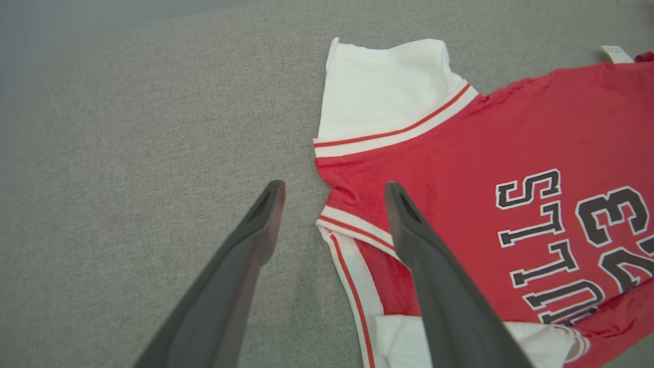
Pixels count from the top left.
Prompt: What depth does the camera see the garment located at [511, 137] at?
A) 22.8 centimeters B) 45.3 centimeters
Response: A) 22.8 centimeters

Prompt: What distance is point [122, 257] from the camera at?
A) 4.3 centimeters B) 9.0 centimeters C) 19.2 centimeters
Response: C) 19.2 centimeters

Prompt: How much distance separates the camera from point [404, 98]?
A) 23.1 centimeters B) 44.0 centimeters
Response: A) 23.1 centimeters

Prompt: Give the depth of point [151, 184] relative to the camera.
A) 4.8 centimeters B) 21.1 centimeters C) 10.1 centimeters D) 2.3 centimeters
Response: B) 21.1 centimeters

